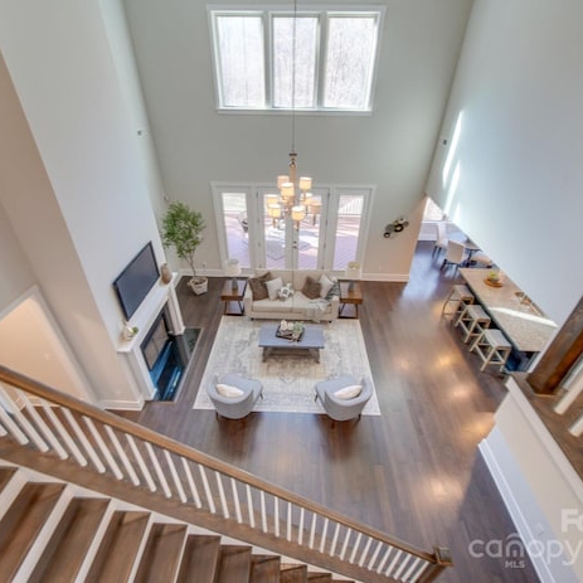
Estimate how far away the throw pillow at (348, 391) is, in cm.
411.3
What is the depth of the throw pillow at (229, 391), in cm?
412.1
